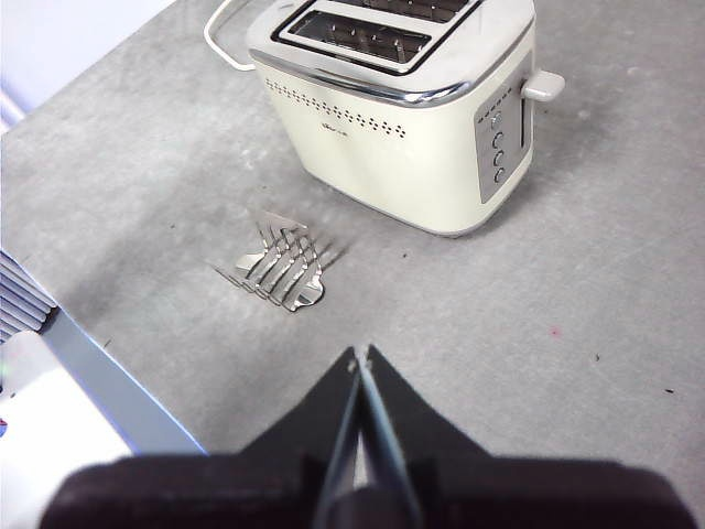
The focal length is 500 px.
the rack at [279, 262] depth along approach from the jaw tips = 15 in.
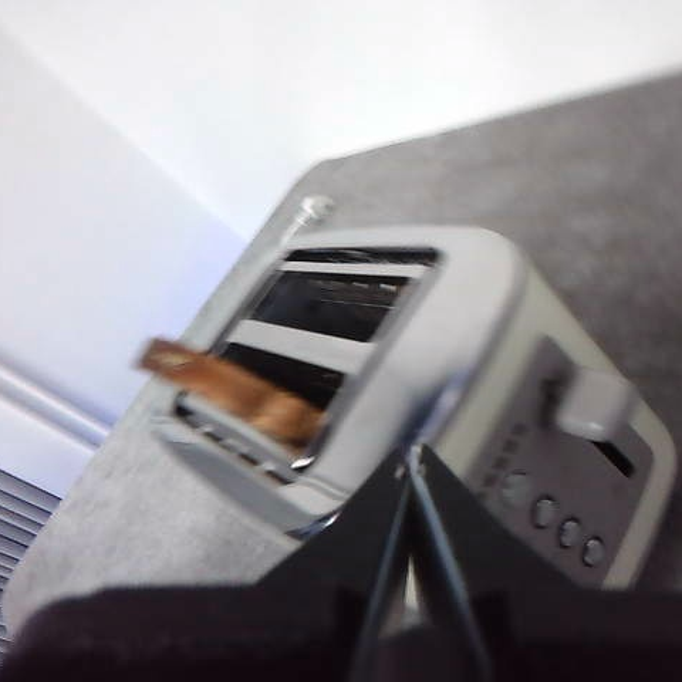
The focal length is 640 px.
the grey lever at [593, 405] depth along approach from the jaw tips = 4 in.
